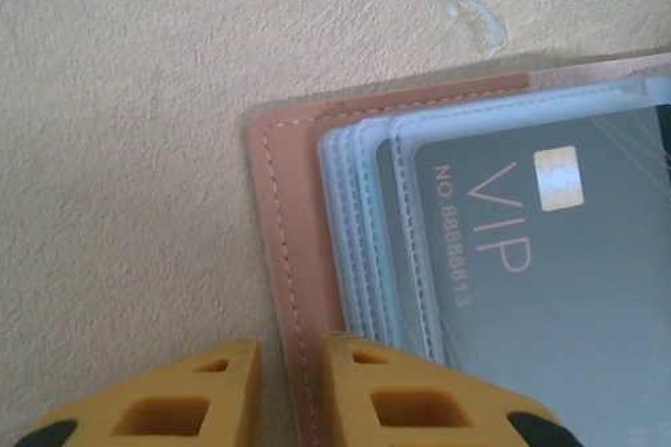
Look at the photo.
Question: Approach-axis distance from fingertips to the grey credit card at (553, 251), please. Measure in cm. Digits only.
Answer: 1.7

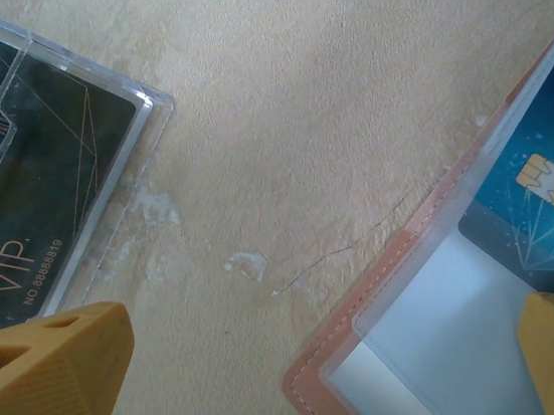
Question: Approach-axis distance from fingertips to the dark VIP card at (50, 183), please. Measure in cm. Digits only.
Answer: 4.7

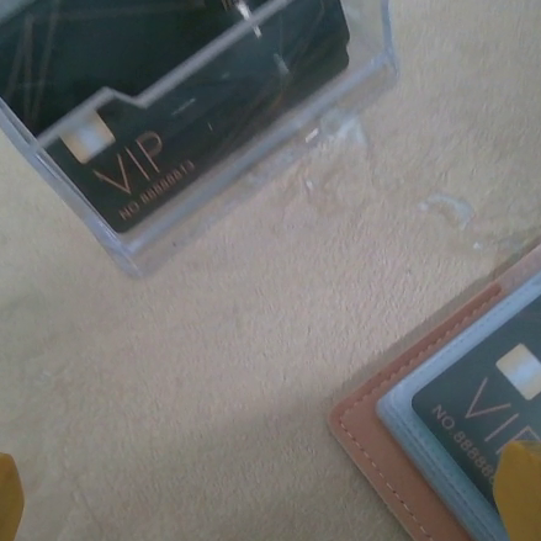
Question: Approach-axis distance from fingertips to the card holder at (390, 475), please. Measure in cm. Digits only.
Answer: 1.9

